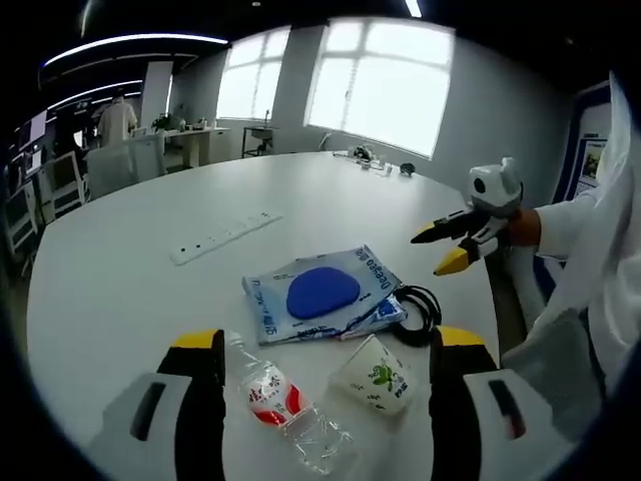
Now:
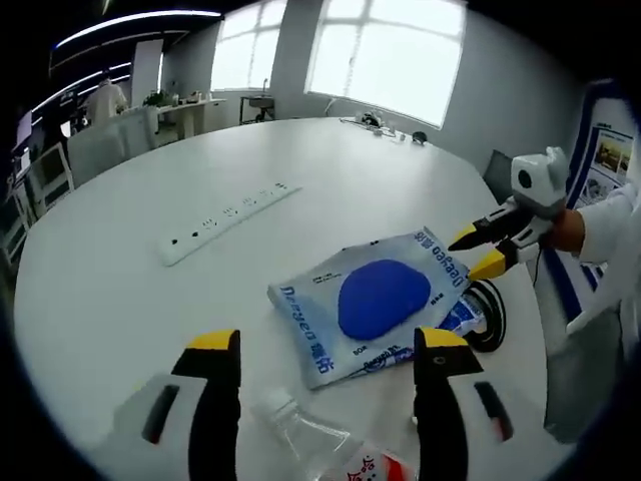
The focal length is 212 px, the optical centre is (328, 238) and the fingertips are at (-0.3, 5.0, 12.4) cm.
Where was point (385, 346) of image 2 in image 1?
[316, 324]
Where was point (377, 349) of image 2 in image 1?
[309, 325]
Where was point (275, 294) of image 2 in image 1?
[247, 283]
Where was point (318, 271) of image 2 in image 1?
[278, 272]
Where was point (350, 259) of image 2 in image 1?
[301, 266]
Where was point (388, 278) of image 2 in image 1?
[327, 279]
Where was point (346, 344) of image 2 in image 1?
[289, 319]
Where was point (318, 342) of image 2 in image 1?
[269, 315]
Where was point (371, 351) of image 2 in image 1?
[305, 326]
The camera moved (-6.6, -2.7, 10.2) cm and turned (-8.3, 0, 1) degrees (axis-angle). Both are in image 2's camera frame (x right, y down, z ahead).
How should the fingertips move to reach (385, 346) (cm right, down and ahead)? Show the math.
In image 1: (316, 324)
Lens distortion: too large to triangulate
Depth by eye: about 17.6 cm
Right of the camera: about 5.4 cm
Down from the camera: about 10.1 cm
Offset = (right, down, depth) - fingertips = (5.4, 10.1, 17.6) - (-0.3, 5.0, 12.4) = (5.7, 5.1, 5.2) cm
Between the fingers? no
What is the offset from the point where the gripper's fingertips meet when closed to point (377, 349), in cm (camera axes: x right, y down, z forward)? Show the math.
In image 1: (309, 325)
Lens distortion: too large to triangulate
Depth by eye: about 17.3 cm
Right of the camera: about 4.5 cm
Down from the camera: about 10.2 cm
Offset = (right, down, depth) - fingertips = (4.5, 10.2, 17.3) - (-0.3, 5.0, 12.4) = (4.8, 5.2, 4.9) cm
Between the fingers? no
